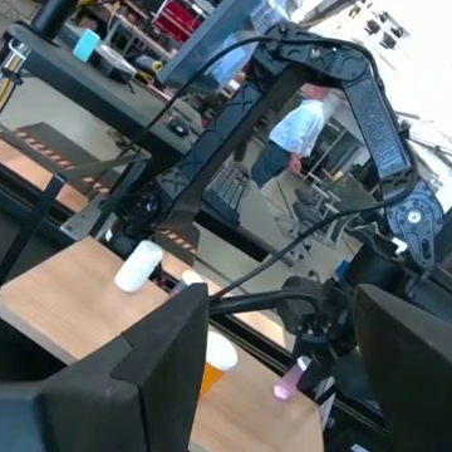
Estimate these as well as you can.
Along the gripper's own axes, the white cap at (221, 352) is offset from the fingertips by 35 millimetres to the left, 197 millimetres down and 241 millimetres forward.
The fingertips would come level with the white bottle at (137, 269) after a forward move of 349 millimetres.
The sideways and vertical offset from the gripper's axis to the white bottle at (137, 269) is 143 millimetres to the left and 157 millimetres down.
